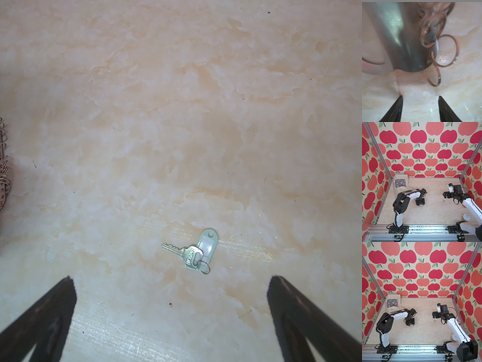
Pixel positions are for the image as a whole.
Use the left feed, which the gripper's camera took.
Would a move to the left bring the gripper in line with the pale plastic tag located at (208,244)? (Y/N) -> N
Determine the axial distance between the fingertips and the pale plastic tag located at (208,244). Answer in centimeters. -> 13.0 centimeters more.
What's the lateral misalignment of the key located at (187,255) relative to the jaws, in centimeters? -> 2.0 centimeters right, approximately.
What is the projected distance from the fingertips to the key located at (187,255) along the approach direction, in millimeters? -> Still 124 millimeters.
